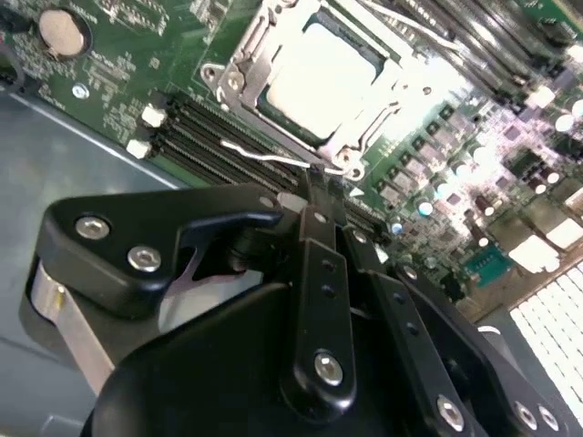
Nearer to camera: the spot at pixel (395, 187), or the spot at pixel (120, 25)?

That's the spot at pixel (120, 25).

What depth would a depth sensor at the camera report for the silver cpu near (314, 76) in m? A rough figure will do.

The silver cpu near (314, 76) sits about 0.17 m away.

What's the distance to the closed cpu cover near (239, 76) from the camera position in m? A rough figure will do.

0.17 m.

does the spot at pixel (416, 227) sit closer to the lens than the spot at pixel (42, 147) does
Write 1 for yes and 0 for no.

0

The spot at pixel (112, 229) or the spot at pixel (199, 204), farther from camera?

I'd go with the spot at pixel (199, 204).

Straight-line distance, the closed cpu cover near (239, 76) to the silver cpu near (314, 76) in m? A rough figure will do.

~0.04 m

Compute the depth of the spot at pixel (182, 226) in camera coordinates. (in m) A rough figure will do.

It's roughly 0.09 m from the lens.

